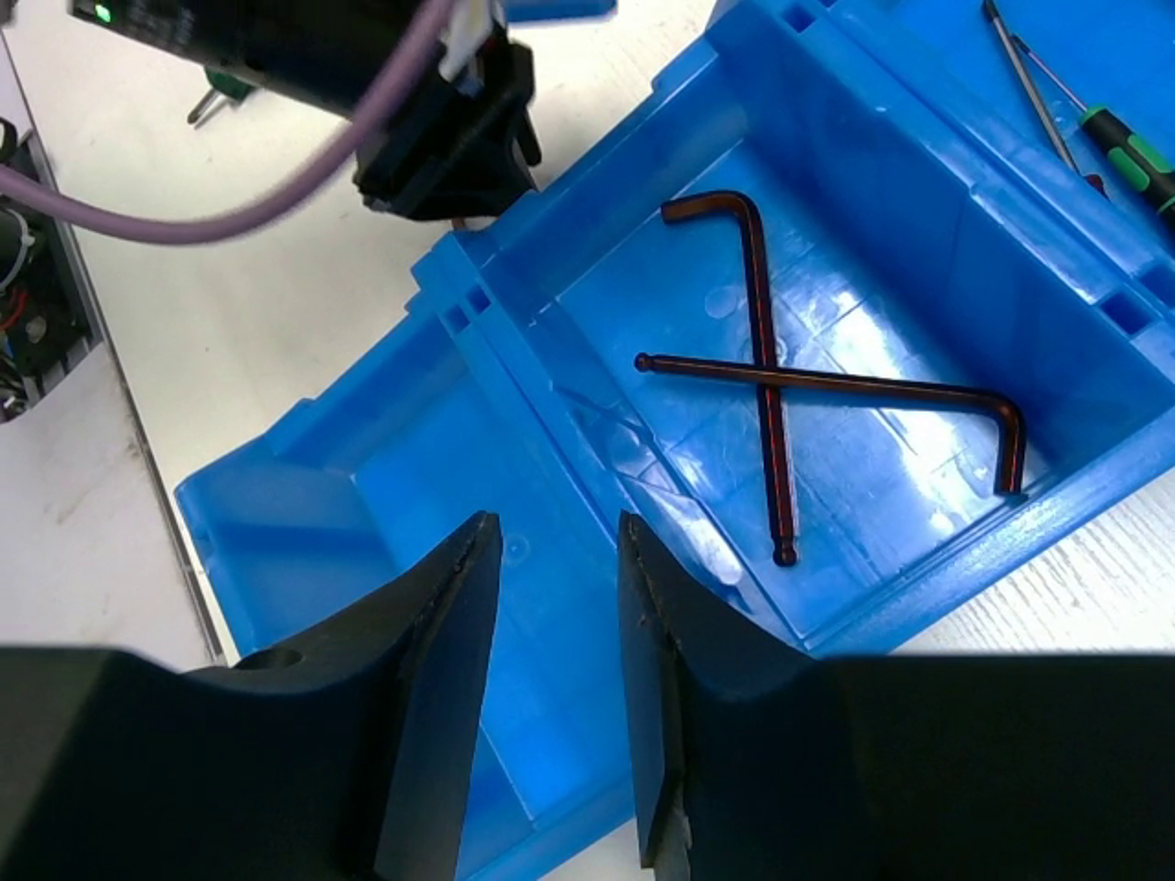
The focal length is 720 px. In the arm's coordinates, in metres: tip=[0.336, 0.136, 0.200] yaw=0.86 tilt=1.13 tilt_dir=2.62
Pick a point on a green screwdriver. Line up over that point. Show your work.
Green screwdriver: at (1141, 164)
Spot straight below the gripper: (726, 568)
Error right in the picture ≈ 0.166 m
Error up in the picture ≈ 0.148 m
Picture right, in the arm's axes = (cos(yaw), sin(yaw)) = (cos(0.86), sin(0.86)) = (0.652, 0.758)
Picture up, in the arm's axes = (-sin(yaw), cos(yaw)) = (-0.758, 0.652)
Move = error right × picture right + error up × picture up = 0.166 × (0.652, 0.758) + 0.148 × (-0.758, 0.652) = (-0.004, 0.222) m
New position = tip + move = (0.336, 0.136) + (-0.004, 0.222) = (0.332, 0.358) m
Distance to move = √((-0.004)² + 0.222²) = 0.222 m
Lined up to begin with (within 0.02 m)? 0.222 ≥ 0.02, so no
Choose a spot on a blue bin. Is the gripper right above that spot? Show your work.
Blue bin: at (924, 261)
Spot straight below the gripper: (726, 568)
Error right in the picture ≈ 0.086 m
Error up in the picture ≈ 0.108 m
Picture right, in the arm's axes = (cos(yaw), sin(yaw)) = (cos(0.86), sin(0.86)) = (0.652, 0.758)
Picture up, in the arm's axes = (-sin(yaw), cos(yaw)) = (-0.758, 0.652)
Move = error right × picture right + error up × picture up = 0.086 × (0.652, 0.758) + 0.108 × (-0.758, 0.652) = (-0.026, 0.136) m
New position = tip + move = (0.336, 0.136) + (-0.026, 0.136) = (0.310, 0.272) m
Distance to move = √((-0.026)² + 0.136²) = 0.138 m
Lined up (within 0.02 m)? 0.138 ≥ 0.02, so no
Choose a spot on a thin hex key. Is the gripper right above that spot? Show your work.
Thin hex key: at (964, 399)
Spot straight below the gripper: (726, 568)
Error right in the picture ≈ 0.099 m
Error up in the picture ≈ 0.064 m
Picture right, in the arm's axes = (cos(yaw), sin(yaw)) = (cos(0.86), sin(0.86)) = (0.652, 0.758)
Picture up, in the arm's axes = (-sin(yaw), cos(yaw)) = (-0.758, 0.652)
Move = error right × picture right + error up × picture up = 0.099 × (0.652, 0.758) + 0.064 × (-0.758, 0.652) = (0.016, 0.117) m
New position = tip + move = (0.336, 0.136) + (0.016, 0.117) = (0.352, 0.253) m
Distance to move = √(0.016² + 0.117²) = 0.118 m
Lined up (within 0.02 m)? 0.118 ≥ 0.02, so no
